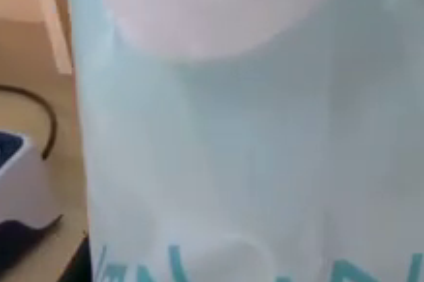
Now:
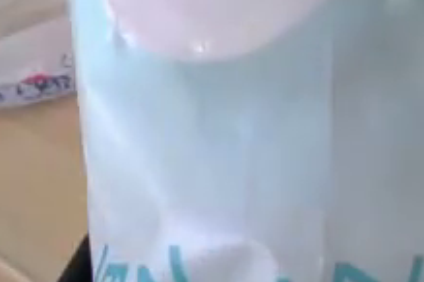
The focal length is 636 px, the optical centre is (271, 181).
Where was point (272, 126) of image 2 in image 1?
moved
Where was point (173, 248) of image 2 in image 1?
moved
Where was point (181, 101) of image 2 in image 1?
moved
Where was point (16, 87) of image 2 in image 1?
out of view
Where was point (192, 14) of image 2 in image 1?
moved
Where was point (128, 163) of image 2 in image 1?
moved
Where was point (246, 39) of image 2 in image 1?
moved
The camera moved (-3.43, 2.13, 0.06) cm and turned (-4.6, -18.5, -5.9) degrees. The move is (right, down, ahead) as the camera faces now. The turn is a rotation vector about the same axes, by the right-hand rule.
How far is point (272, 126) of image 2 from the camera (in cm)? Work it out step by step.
In image 1: it moved, so can't triangulate
Estimated depth ~ 6.8 cm
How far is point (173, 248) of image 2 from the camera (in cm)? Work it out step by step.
In image 1: it moved, so can't triangulate
Estimated depth ~ 7.3 cm
